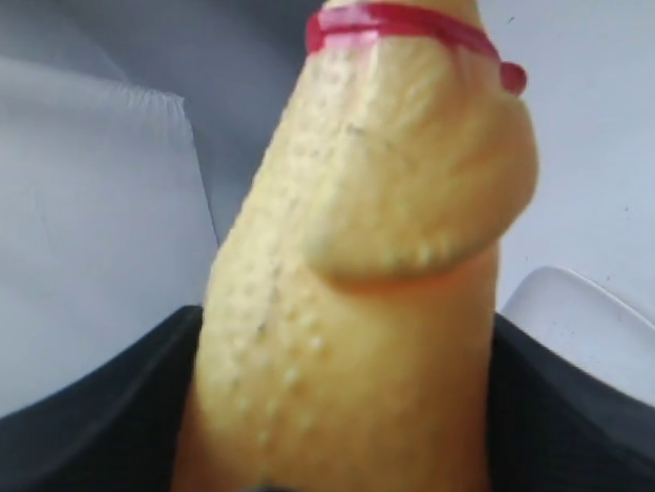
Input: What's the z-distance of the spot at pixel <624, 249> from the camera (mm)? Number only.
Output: 335
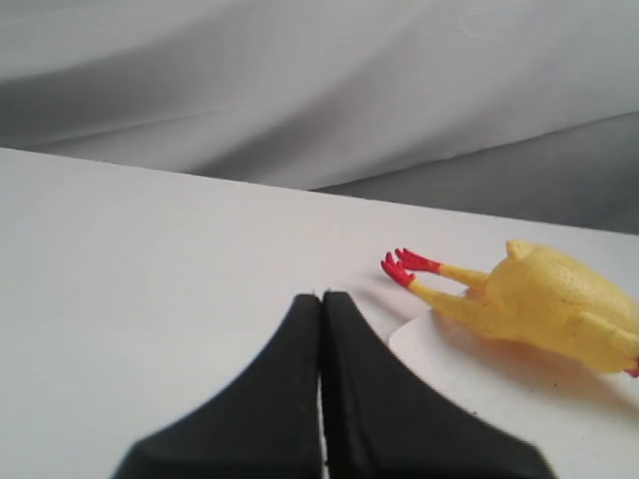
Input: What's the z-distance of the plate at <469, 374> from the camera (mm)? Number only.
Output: 395
